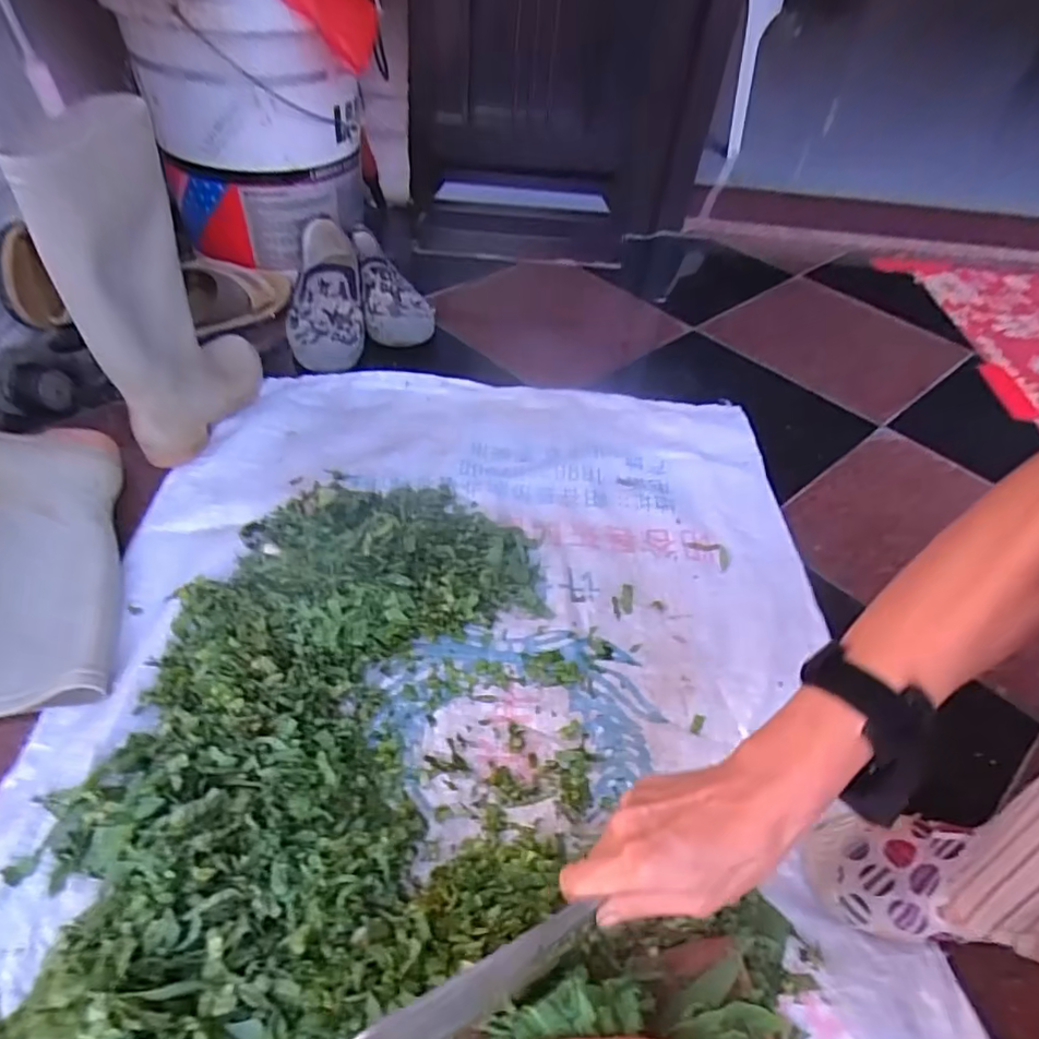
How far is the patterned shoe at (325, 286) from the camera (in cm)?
85.5
